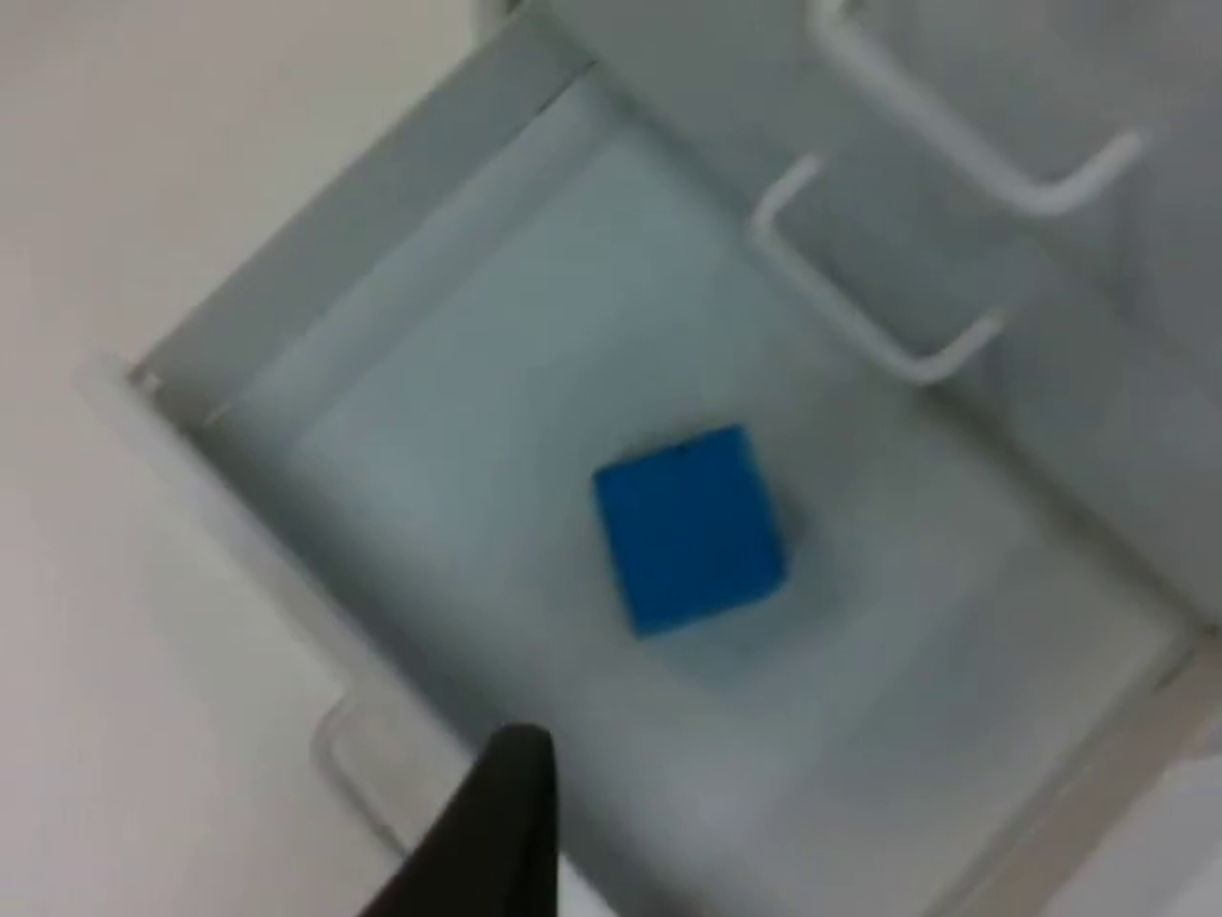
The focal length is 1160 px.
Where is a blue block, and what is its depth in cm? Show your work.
Location: (694, 539)
Opposite edges: (664, 452), (717, 611)
Size in the image = sqrt((717 - 664)^2 + (611 - 452)^2) = 168 px
True size ≈ 5.3 cm
Depth = focal length * true size / size in the image = 1160 * 5.3 / 168 = 36.6 cm
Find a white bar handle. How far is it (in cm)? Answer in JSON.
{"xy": [884, 352], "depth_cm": 31.4}
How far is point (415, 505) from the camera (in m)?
0.409
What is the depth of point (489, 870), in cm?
8.4
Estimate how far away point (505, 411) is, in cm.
42.2
